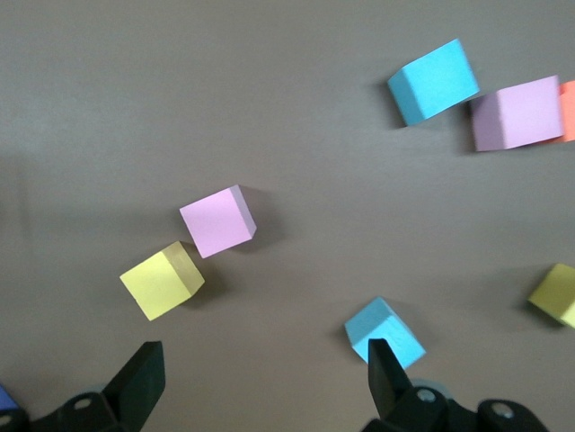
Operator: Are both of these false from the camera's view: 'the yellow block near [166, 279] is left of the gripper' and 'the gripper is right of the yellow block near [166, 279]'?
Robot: no
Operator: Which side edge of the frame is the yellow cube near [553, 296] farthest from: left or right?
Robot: left
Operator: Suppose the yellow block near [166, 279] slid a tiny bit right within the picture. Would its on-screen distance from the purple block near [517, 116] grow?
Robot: no
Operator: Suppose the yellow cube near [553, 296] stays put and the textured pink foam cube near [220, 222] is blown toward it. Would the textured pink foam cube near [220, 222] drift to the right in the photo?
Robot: yes
